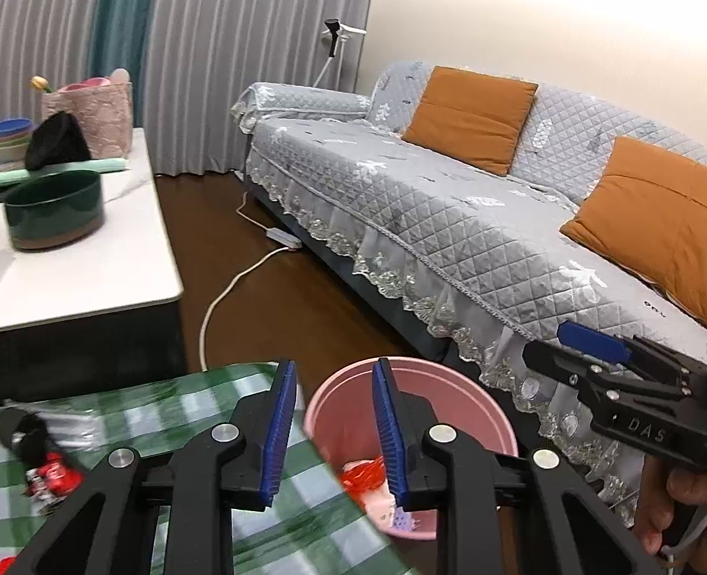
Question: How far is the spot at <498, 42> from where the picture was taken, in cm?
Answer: Roughly 118.6 centimetres.

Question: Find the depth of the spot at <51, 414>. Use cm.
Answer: It's roughly 20.3 centimetres from the lens.

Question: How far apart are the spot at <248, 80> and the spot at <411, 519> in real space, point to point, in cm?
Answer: I'd say 222.3 centimetres.

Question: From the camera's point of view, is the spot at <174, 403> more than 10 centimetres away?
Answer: yes

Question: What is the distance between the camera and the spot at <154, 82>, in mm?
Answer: The depth is 1464 millimetres.

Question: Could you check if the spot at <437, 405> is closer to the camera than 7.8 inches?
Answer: no

